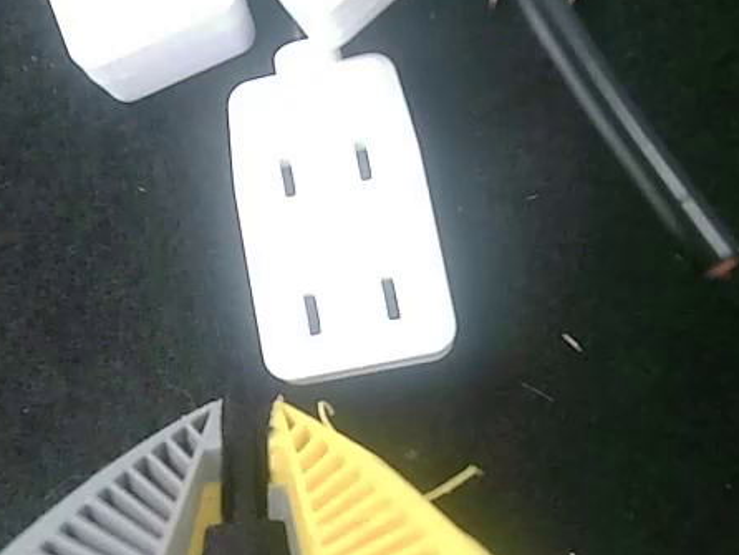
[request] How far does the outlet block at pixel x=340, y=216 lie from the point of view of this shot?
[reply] Looks like 14.1 cm.
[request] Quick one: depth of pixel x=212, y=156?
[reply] 15.8 cm, roughly.
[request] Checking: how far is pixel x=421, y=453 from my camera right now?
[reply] Depth: 14.8 cm.
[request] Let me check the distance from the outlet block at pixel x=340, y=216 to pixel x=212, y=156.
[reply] It's about 3.5 cm.
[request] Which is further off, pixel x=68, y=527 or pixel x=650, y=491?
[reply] Pixel x=650, y=491 is the more distant one.
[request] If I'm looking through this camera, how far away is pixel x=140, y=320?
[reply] Looks like 15.4 cm.
